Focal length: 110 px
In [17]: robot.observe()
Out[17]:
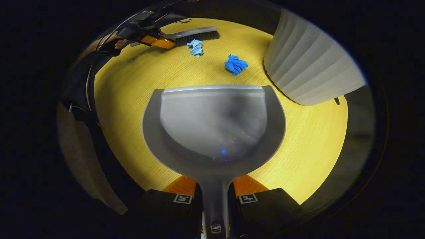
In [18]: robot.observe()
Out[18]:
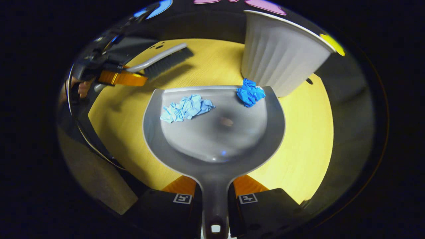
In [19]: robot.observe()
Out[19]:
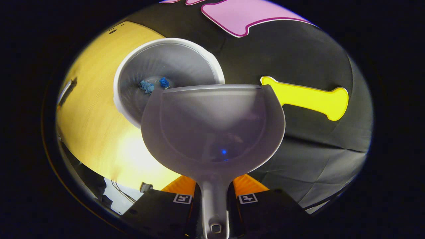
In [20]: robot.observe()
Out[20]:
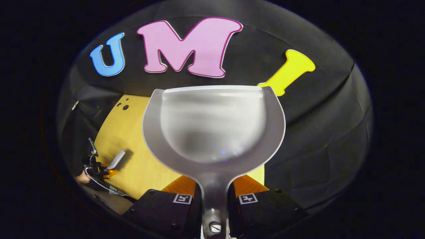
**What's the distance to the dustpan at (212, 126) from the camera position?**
15.9cm

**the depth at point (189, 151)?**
14.5cm

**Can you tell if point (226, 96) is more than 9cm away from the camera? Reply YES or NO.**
YES

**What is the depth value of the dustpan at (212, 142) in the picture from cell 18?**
14.9cm

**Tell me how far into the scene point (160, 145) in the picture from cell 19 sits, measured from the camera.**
12.7cm

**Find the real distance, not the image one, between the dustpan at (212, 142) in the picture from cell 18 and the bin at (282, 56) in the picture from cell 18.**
19.7cm

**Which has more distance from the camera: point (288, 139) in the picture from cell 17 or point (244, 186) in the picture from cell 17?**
point (288, 139) in the picture from cell 17

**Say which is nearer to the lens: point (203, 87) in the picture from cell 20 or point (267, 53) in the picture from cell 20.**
point (203, 87) in the picture from cell 20

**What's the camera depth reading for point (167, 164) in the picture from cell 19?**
10.6cm

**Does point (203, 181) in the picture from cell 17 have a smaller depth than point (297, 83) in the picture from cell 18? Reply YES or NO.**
YES

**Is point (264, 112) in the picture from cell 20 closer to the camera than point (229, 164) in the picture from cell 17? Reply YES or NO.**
NO

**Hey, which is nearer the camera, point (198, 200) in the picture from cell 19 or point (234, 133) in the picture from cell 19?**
point (198, 200) in the picture from cell 19

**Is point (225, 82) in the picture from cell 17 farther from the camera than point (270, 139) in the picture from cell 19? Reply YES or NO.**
YES

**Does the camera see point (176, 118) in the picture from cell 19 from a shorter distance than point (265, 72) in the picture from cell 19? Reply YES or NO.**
YES

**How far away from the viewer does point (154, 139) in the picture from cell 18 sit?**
12.4cm

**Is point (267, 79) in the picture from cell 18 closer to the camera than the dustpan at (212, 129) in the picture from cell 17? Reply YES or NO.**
NO

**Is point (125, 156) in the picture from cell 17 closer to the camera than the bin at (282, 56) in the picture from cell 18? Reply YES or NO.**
NO

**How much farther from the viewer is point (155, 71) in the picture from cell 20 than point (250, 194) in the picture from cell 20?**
32.9cm

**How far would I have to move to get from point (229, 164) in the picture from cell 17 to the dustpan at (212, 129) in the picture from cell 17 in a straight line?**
6.1cm

